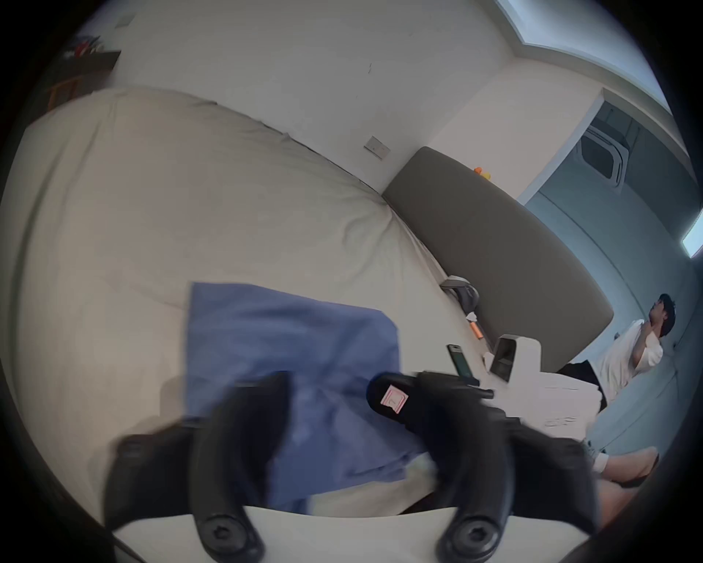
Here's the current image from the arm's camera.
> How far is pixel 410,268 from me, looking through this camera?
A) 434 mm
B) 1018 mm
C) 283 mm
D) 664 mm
D
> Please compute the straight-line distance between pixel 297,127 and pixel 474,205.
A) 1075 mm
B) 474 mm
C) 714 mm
A
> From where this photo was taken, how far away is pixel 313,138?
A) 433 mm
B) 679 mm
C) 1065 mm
C
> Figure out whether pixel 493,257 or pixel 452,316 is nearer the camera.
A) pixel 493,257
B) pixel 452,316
B
